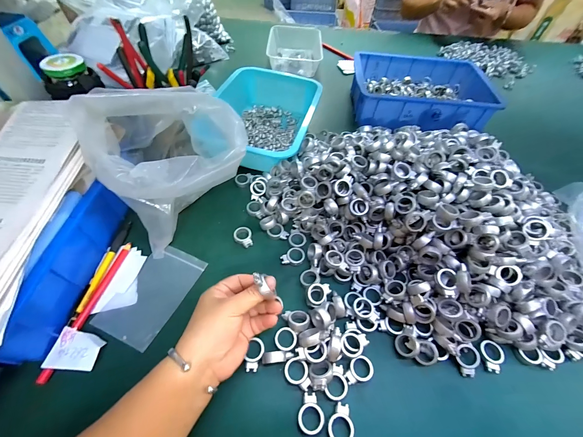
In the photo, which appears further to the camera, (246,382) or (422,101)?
(422,101)

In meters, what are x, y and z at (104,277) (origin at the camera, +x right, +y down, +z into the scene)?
(-0.248, 0.078, 0.336)

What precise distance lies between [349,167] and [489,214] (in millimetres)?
187

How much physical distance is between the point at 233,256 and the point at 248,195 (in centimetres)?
11.8

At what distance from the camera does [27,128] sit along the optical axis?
308mm

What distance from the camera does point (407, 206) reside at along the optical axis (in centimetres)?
35.4

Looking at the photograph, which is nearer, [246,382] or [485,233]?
[246,382]

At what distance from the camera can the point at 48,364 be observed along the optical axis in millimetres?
272

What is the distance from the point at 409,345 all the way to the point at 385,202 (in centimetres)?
18.8

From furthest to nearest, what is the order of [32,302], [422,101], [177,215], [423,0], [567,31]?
[567,31] > [423,0] > [422,101] > [177,215] > [32,302]

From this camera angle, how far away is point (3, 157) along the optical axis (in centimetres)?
29.1

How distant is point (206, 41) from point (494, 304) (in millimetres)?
833

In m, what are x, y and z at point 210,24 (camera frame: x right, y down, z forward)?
(-0.230, -0.549, 0.719)

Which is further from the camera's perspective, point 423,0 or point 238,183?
point 423,0

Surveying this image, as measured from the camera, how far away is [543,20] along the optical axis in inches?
70.56

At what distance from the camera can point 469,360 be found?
29.9cm

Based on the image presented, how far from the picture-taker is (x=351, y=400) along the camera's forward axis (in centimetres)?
26.9

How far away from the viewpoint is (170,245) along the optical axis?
14.67 inches

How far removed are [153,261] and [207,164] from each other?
0.163 meters

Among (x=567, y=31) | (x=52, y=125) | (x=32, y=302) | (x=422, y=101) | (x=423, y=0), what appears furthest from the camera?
(x=567, y=31)

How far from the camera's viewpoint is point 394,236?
35.9cm

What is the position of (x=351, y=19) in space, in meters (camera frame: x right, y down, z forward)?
(0.417, -1.395, 1.778)

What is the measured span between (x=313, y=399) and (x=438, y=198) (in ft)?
0.949
